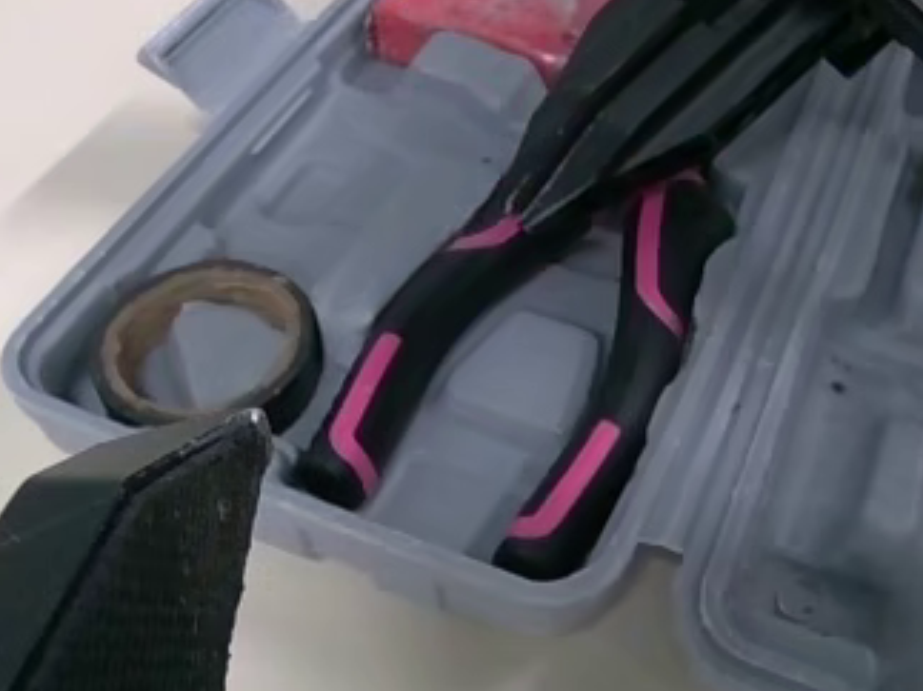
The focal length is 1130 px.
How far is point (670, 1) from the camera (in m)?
0.22
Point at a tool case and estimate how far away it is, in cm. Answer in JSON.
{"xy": [835, 483], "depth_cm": 21.0}
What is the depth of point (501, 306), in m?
0.23
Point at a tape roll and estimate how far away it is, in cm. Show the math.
Pixel: (250, 289)
Opposite edges: (102, 337), (322, 350)
Span in pixels = √((322 - 102)² + (350 - 337)²) = 220 px
Physical span ≈ 4.3 cm
Depth = focal length × physical span / span in pixels = 1130 × 4.3 / 220 = 22.1 cm
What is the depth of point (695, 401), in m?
0.21
